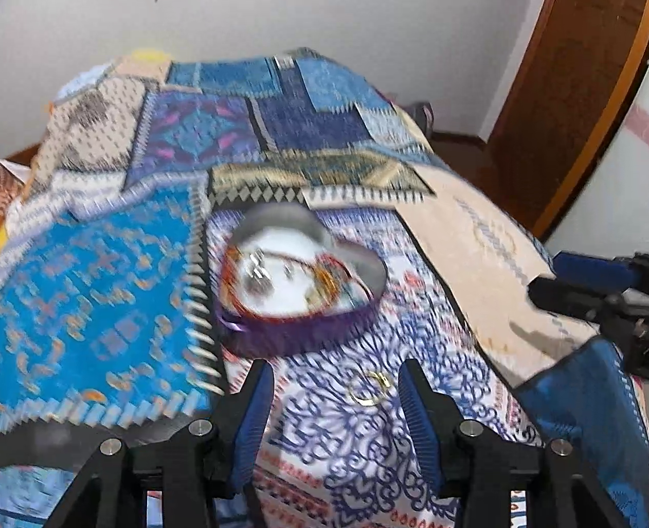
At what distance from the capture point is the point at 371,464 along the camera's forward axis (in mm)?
131

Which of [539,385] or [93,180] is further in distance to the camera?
[93,180]

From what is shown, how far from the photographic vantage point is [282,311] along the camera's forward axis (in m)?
0.161

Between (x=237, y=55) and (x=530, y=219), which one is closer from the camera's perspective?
(x=237, y=55)

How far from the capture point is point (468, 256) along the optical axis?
271 mm

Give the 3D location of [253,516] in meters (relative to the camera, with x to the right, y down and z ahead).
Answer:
(-0.036, 0.121, 0.114)

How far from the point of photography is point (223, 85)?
0.583 meters

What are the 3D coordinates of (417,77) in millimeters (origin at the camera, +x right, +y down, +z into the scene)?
(503, -1053, 1500)

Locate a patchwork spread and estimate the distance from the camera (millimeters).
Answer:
(94, 291), 178 millimeters

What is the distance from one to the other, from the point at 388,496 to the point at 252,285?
13.0 cm

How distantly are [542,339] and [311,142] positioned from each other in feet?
1.409

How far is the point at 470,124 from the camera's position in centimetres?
188.8

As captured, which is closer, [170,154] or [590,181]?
[170,154]

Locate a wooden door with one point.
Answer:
(578, 90)

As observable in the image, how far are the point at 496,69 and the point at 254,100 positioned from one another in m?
1.836

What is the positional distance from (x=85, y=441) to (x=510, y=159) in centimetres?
224.5

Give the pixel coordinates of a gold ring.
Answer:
(367, 386)

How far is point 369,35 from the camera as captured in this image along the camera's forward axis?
1.231 meters

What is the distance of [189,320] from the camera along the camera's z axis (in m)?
0.173

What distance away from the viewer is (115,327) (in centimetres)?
16.8

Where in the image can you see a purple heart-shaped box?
[305, 329]
